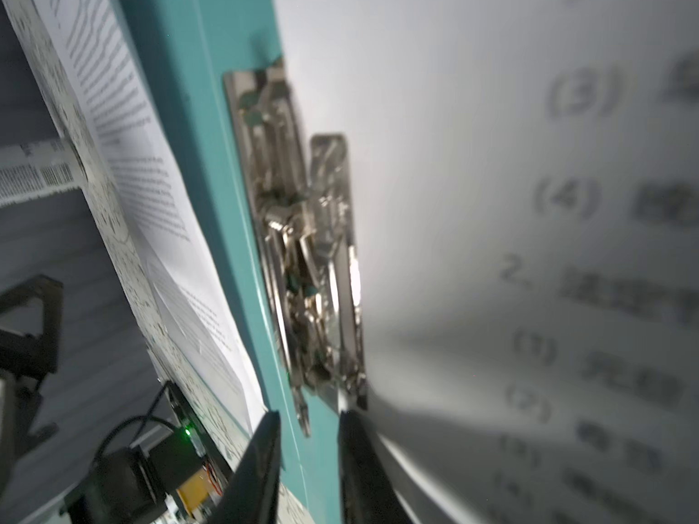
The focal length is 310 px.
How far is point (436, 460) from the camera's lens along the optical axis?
7.5cm

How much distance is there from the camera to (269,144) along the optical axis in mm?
65

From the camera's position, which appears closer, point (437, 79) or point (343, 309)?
point (437, 79)

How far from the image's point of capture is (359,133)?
0.167ft

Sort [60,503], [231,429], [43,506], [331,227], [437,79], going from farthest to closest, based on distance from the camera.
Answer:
[43,506] → [60,503] → [231,429] → [331,227] → [437,79]

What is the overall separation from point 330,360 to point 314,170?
4.9 centimetres

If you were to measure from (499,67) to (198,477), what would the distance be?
508 millimetres

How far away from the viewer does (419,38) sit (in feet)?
0.133

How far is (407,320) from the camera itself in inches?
2.52

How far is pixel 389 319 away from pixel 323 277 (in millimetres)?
17

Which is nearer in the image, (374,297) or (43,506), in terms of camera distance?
(374,297)

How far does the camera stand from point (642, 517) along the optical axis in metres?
0.049

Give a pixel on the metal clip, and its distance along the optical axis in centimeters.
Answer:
(305,251), 7.3 centimeters

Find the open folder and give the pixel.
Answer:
(192,81)

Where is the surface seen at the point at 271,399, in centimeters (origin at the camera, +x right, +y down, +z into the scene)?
(-3.8, 6.1, 14.3)

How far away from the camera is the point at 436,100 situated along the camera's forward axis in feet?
0.140

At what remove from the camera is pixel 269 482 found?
0.243 ft

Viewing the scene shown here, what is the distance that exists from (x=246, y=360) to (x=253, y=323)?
0.032 metres

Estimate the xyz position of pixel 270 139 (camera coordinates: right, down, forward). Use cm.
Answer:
(-1.7, -2.5, 6.4)
